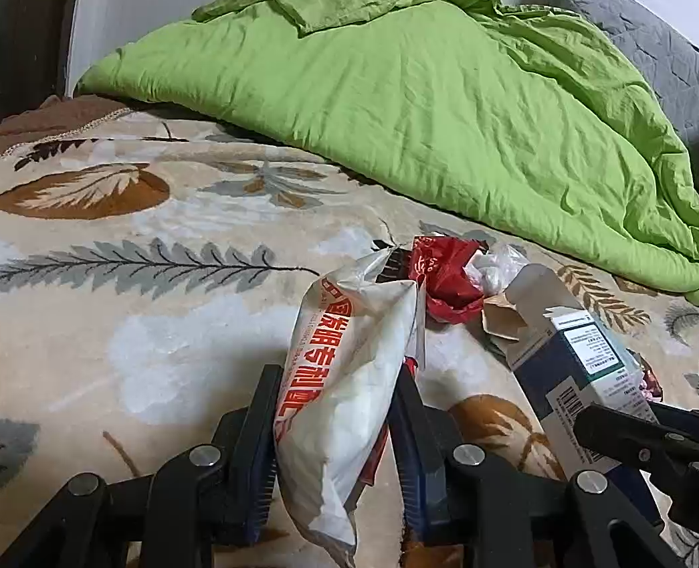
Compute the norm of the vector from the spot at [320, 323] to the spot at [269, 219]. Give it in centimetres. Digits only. 25.0
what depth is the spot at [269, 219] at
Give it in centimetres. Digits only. 34.2
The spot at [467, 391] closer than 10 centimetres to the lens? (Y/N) N
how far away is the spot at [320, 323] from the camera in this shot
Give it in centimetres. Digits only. 10.8
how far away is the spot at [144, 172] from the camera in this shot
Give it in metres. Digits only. 0.332
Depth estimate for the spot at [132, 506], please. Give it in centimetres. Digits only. 6.2
